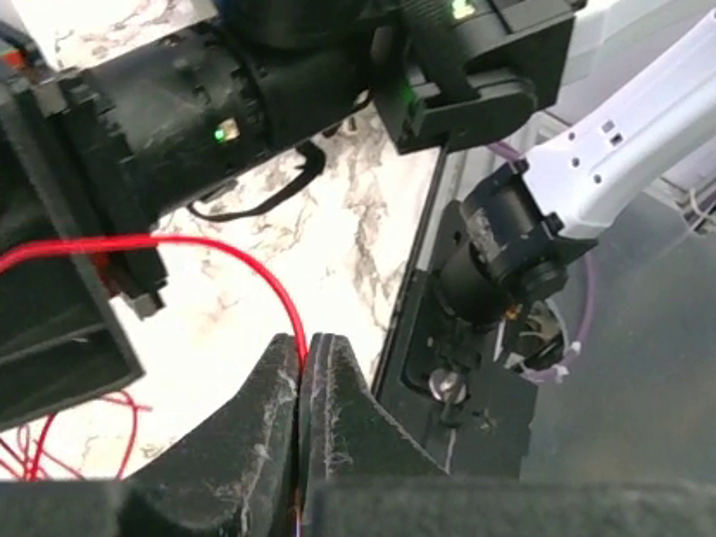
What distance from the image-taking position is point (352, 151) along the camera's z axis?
67.3cm

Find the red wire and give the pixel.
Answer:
[185, 240]

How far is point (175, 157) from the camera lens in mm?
243

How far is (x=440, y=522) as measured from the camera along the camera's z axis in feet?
0.108

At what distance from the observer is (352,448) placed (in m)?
0.087

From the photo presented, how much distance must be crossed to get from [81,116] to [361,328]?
15.10 inches

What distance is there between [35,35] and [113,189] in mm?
49

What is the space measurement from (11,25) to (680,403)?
63.5cm

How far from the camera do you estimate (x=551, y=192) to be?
1.619 ft

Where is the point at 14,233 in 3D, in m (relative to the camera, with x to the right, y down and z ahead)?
(-0.095, -0.010, 0.204)

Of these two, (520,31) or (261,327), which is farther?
(261,327)

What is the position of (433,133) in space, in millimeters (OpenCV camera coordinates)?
(29, -51, 285)

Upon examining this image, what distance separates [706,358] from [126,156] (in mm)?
651

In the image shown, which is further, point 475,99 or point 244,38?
point 475,99

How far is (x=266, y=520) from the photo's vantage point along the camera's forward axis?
0.133 feet

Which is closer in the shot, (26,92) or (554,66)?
(26,92)

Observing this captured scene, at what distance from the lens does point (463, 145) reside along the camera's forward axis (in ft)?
0.976

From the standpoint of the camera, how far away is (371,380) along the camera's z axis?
555 millimetres
